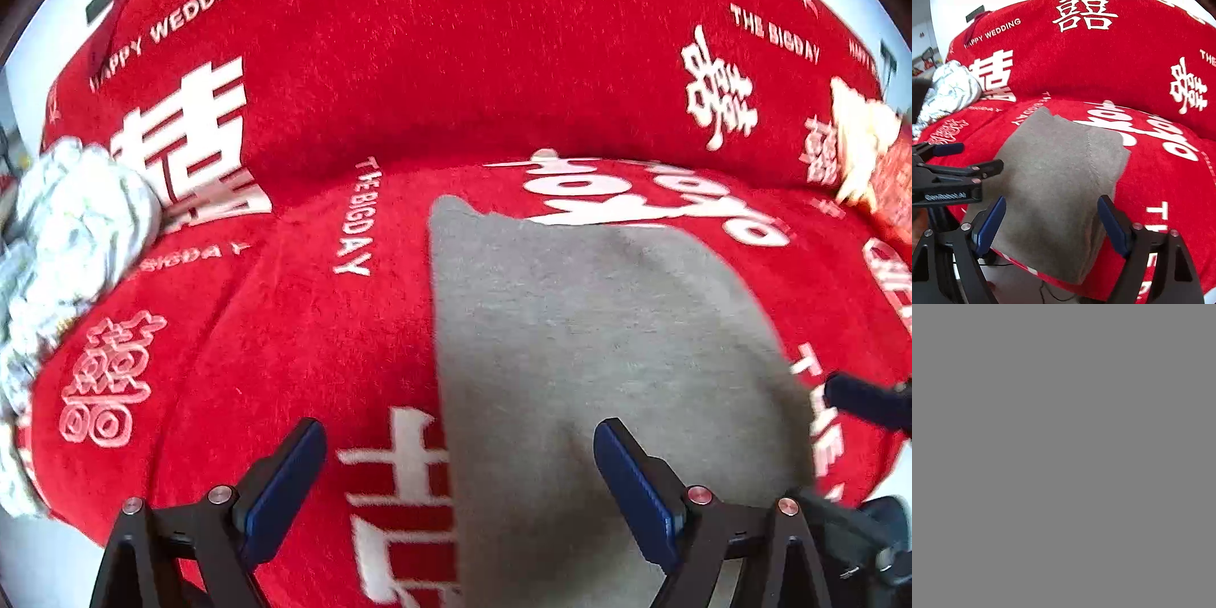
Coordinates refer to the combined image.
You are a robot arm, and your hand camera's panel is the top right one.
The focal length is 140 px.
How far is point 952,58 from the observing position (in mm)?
653

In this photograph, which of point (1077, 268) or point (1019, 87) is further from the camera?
point (1019, 87)

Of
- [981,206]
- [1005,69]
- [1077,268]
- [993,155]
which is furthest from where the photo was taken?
[1005,69]

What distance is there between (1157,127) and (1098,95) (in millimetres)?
235

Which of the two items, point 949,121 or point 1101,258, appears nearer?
point 1101,258

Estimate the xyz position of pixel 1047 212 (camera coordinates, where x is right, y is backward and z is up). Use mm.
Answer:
(-18, -154, -69)

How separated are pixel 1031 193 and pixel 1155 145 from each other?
29.6 centimetres

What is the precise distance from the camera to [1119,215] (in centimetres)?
8.4

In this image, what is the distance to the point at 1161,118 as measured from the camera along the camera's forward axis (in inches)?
17.21

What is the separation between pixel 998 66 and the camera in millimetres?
570

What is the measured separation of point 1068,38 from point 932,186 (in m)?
0.572

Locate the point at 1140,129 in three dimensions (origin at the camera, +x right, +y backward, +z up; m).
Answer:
(0.211, -0.351, 0.063)

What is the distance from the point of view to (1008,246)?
13.7 centimetres

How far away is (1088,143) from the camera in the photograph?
227mm

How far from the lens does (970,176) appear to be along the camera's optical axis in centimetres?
11.1

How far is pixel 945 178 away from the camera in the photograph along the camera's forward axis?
0.278 feet

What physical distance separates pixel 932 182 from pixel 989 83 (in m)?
0.723
